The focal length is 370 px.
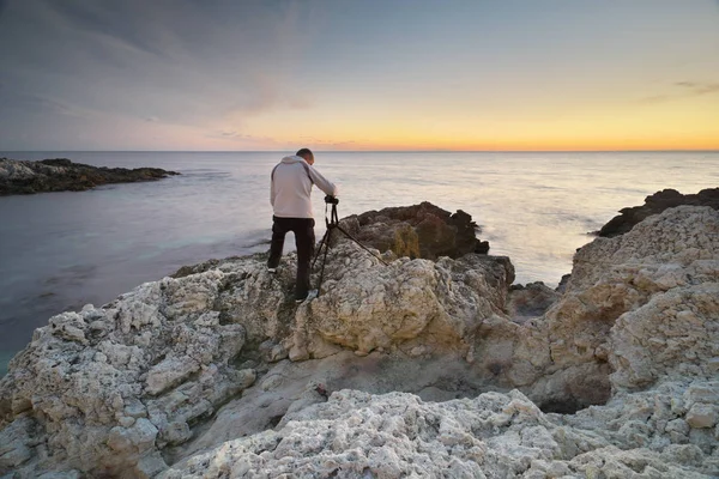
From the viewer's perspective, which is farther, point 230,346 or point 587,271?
point 587,271

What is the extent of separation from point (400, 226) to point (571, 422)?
626cm

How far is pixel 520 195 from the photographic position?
32250 millimetres

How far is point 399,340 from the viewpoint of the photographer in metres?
4.02

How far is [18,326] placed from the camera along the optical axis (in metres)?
7.89

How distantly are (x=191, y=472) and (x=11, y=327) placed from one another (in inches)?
342

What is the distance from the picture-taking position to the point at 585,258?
5098mm

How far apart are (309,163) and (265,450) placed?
10.6ft

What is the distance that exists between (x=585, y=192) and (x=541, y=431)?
39.4m

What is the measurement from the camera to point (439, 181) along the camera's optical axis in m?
47.8

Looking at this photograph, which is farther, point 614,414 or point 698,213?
point 698,213

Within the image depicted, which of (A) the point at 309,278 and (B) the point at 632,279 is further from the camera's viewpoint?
(A) the point at 309,278

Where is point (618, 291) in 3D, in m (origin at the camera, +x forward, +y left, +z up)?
(3.65, -2.58, -0.52)

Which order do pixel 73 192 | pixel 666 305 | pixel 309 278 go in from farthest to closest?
pixel 73 192
pixel 309 278
pixel 666 305

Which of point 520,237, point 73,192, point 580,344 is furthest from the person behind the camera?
point 73,192

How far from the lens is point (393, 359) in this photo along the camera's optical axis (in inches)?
152

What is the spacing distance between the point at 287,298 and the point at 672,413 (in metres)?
3.56

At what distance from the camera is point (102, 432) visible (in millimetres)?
3027

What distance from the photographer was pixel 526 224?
2028 cm

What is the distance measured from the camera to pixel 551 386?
133 inches

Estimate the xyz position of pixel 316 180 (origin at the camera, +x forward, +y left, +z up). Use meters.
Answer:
(4.43, 0.51, 0.72)

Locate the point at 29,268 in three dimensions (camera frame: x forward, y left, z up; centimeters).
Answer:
(1166, 1050, -93)

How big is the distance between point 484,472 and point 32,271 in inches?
567
